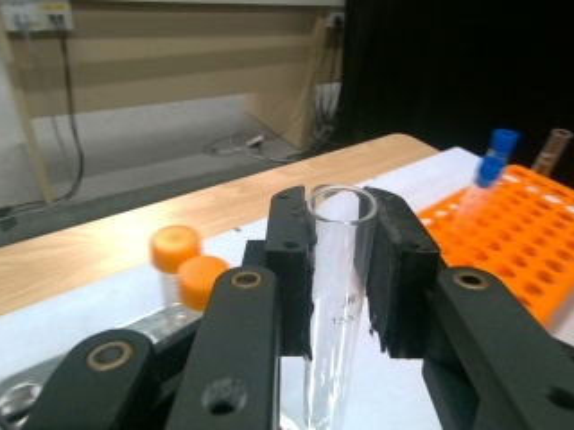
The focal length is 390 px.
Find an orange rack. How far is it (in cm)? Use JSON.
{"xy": [535, 237], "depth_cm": 34.0}
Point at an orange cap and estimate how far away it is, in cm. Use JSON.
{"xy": [200, 271], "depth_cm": 14.9}
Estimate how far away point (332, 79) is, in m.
1.839
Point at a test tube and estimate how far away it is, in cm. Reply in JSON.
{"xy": [334, 275], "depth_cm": 9.1}
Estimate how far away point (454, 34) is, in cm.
116.4
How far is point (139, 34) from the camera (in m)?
1.311
